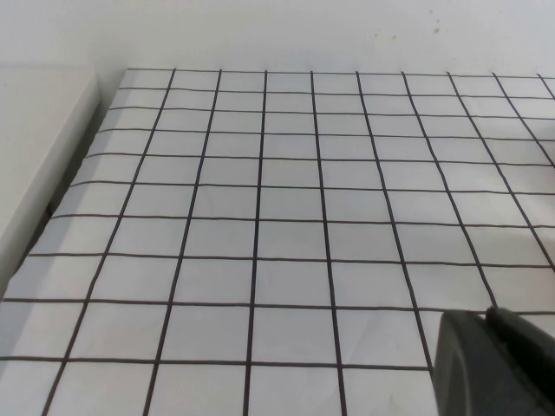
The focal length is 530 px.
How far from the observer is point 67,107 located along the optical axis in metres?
0.561

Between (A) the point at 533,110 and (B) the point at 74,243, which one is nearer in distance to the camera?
(B) the point at 74,243

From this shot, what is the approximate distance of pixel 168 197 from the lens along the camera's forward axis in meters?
0.461

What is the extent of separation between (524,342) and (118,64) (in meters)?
0.624

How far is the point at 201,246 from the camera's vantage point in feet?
1.364

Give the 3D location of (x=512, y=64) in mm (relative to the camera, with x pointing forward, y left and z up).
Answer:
(664, -290, 186)

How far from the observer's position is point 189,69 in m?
0.647

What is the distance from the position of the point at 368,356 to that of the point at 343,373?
0.071ft

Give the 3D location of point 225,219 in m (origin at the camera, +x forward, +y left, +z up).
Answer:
(0.441, 0.045, -0.005)

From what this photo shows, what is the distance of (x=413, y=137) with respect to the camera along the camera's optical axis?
553 mm

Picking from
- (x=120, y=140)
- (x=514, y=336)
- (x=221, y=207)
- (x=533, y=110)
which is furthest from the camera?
(x=533, y=110)

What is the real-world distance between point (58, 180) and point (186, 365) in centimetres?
25.5

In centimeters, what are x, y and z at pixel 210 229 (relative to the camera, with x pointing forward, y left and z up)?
(43.1, 5.7, -1.3)

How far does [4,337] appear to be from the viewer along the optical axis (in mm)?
342

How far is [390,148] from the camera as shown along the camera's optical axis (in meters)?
0.535

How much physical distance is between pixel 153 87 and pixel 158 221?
0.775ft

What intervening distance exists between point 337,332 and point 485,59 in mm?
459

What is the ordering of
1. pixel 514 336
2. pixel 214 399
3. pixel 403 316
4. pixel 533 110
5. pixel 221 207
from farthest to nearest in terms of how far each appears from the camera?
pixel 533 110, pixel 221 207, pixel 403 316, pixel 214 399, pixel 514 336

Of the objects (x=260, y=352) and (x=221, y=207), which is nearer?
(x=260, y=352)

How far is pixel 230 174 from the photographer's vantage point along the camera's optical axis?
19.32 inches

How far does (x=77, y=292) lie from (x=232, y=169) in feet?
0.606

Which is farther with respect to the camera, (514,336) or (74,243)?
(74,243)

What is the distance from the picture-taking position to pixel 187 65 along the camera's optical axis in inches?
25.29
